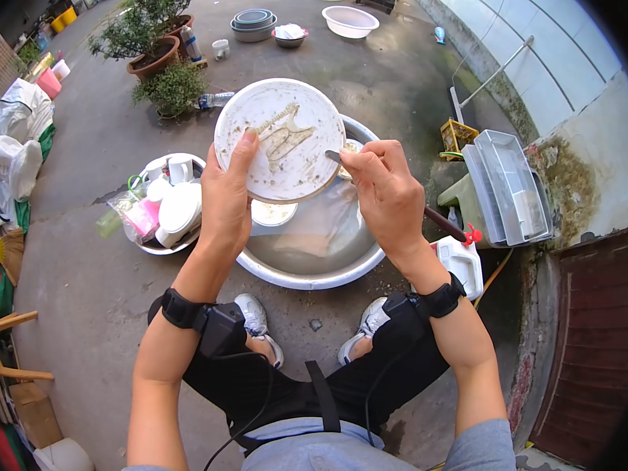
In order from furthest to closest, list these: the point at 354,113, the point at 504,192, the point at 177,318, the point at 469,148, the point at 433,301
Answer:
the point at 354,113 → the point at 469,148 → the point at 504,192 → the point at 433,301 → the point at 177,318

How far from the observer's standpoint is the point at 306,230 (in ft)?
2.446

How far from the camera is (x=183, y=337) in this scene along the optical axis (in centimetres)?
22.3

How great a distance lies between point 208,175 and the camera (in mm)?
231

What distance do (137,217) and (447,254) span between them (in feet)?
2.859

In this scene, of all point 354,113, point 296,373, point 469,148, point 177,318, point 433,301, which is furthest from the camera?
point 354,113

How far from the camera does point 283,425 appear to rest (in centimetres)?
34.0

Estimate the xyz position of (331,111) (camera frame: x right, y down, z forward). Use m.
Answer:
(0.022, -0.143, 0.253)

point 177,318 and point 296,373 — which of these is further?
point 296,373

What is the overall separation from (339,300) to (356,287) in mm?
69

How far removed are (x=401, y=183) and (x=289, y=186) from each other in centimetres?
11.9

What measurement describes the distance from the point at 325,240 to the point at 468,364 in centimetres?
54.6

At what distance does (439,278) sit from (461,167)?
0.858 m

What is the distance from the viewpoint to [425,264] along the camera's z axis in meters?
0.253

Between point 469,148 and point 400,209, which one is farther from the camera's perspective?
point 469,148

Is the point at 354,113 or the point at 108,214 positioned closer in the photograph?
the point at 108,214

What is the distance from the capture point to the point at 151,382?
0.638 ft

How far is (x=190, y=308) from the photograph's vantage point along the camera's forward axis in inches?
8.67

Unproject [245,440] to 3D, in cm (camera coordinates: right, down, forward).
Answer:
(-12.5, 40.1, 32.9)

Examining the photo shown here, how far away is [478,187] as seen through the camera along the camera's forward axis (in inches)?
20.99

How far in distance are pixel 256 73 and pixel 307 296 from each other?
997mm

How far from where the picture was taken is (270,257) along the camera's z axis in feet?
2.397

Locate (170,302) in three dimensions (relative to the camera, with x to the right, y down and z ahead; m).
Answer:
(-0.150, 0.070, 0.214)
